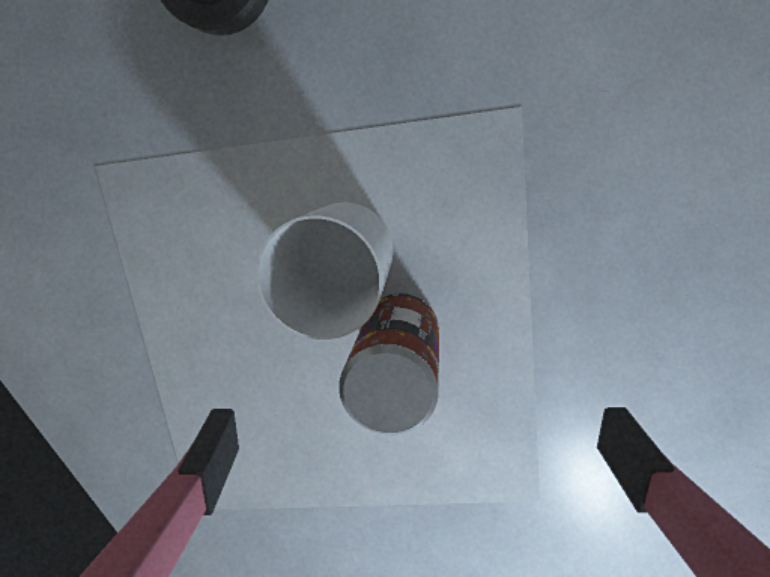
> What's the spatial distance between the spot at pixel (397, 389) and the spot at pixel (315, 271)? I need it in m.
0.15
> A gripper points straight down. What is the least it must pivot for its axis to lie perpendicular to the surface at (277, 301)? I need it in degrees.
89
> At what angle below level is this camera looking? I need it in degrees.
72
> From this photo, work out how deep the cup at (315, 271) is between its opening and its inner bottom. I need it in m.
0.09
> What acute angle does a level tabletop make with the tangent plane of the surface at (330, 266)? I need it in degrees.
0
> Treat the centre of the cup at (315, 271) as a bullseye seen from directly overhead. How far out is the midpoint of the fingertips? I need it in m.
0.08
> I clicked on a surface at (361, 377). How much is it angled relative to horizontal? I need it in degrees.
0
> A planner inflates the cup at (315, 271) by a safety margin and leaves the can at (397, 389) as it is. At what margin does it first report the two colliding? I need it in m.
0.01
